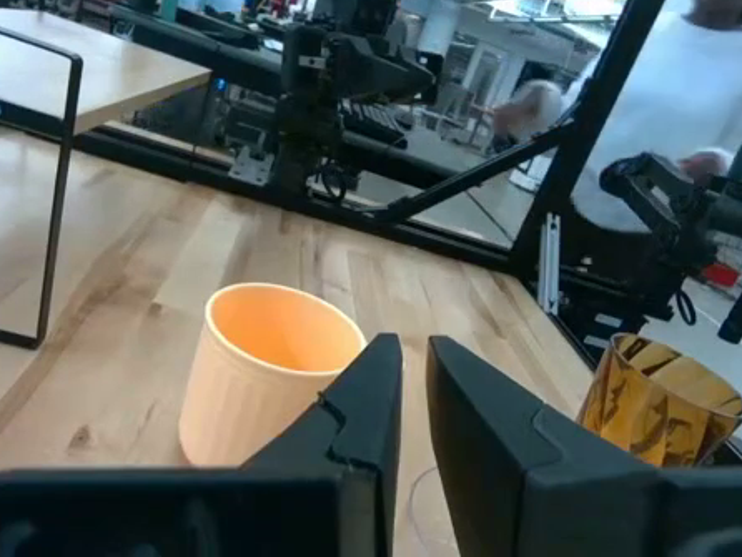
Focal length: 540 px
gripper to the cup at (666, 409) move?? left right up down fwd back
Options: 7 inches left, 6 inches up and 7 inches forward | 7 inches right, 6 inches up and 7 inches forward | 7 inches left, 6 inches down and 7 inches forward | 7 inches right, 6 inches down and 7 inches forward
7 inches right, 6 inches down and 7 inches forward

